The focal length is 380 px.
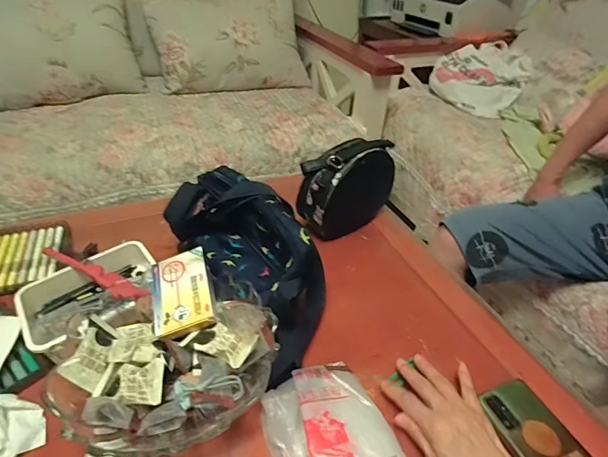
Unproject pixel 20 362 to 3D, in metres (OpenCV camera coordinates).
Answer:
(-0.346, 0.163, 0.458)

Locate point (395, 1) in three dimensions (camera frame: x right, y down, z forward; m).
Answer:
(0.432, -1.068, 1.830)

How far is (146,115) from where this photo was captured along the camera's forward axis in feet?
3.890

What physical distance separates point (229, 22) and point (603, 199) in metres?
1.250

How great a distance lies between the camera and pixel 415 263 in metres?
0.644

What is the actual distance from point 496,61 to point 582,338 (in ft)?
3.188

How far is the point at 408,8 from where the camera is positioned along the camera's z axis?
1.772m

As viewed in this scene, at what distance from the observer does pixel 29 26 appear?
1.147 meters

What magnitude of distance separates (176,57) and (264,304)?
1.190 m

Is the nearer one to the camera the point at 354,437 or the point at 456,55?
the point at 354,437

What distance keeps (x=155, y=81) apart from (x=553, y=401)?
1.517 meters

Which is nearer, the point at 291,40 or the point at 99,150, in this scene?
the point at 99,150

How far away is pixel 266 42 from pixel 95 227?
919mm

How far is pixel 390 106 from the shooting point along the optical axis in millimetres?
1372

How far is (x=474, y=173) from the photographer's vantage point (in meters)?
1.068

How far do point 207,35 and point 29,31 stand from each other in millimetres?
536

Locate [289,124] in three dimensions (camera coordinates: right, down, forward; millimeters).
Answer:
(-47, -329, 1218)

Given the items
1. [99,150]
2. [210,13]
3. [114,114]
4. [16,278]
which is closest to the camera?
[16,278]

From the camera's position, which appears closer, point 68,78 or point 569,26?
point 68,78

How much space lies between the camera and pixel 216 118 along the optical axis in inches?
47.69

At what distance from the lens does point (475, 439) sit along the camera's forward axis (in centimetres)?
36.6

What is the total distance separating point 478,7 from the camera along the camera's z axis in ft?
5.240

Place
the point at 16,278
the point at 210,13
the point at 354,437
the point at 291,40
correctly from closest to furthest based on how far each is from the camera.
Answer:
the point at 354,437 < the point at 16,278 < the point at 210,13 < the point at 291,40
